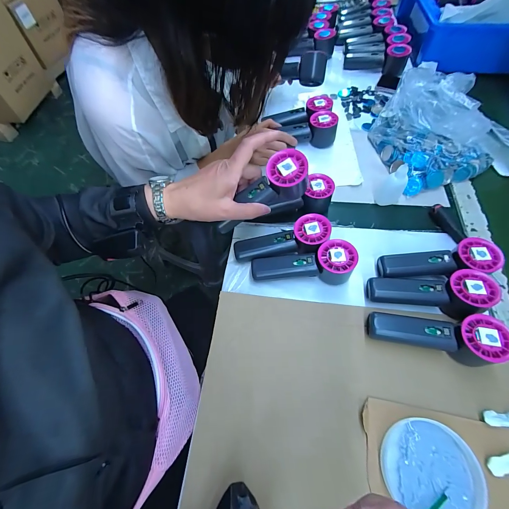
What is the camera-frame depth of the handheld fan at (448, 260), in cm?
39.8
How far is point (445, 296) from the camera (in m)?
0.35
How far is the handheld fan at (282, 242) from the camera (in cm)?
42.7
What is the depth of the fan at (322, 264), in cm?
40.5
